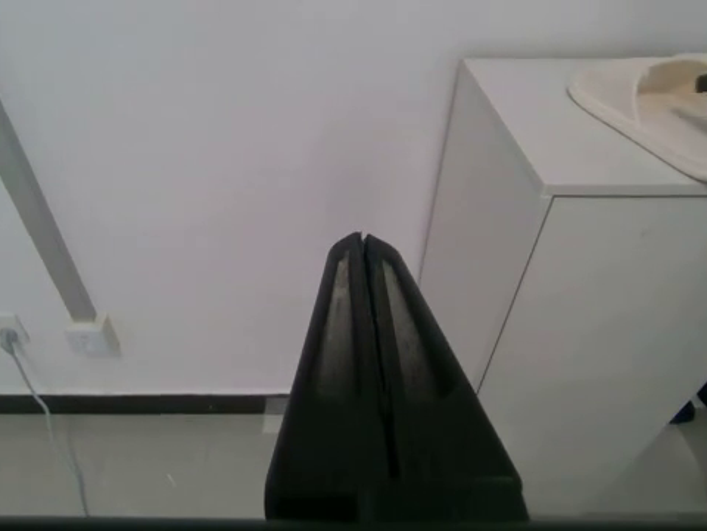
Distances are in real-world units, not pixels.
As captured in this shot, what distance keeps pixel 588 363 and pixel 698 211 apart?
167 mm

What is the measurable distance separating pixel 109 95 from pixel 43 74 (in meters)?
0.066

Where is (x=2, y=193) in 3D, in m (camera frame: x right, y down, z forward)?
(-0.439, -0.089, 0.574)

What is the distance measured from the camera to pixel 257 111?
1.739 ft

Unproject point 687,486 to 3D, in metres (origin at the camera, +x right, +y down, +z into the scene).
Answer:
(0.516, 0.343, 0.775)

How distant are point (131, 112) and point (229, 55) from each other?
128mm

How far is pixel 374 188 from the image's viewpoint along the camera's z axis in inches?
23.86

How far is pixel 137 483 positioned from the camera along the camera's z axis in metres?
0.826

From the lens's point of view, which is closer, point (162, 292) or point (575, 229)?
point (575, 229)

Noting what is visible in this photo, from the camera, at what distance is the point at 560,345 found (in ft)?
1.377

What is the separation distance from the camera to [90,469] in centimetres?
83.5

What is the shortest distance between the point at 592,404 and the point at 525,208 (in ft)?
0.857

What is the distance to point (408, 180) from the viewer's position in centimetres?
60.3

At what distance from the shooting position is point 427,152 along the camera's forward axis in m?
0.580

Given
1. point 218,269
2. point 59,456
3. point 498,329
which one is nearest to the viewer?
point 498,329

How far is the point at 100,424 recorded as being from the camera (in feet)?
2.927

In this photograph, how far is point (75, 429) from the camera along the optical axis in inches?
34.71

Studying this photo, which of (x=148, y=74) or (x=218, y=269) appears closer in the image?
(x=148, y=74)

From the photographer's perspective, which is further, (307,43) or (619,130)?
(307,43)

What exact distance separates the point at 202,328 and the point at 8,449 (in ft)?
1.550

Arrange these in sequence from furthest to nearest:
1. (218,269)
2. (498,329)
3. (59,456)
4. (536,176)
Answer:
(59,456) > (218,269) > (498,329) > (536,176)

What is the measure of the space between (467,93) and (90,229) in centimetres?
49.3

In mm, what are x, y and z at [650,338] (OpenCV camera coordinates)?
(252, 62, 425)
